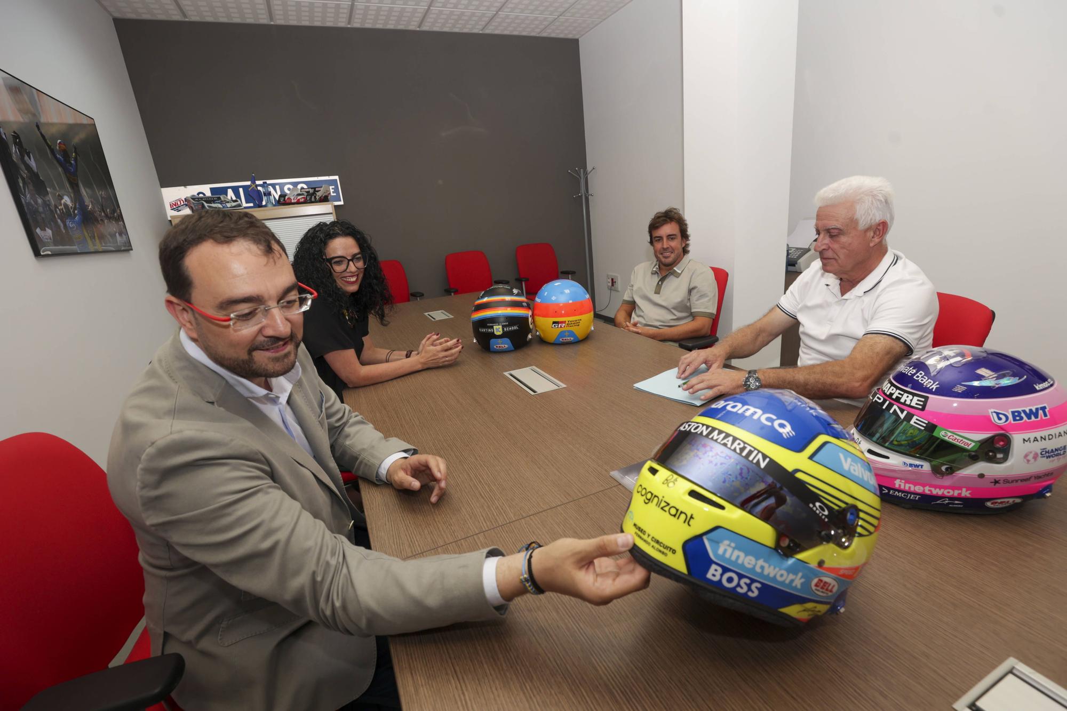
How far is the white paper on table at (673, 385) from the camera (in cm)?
170.8
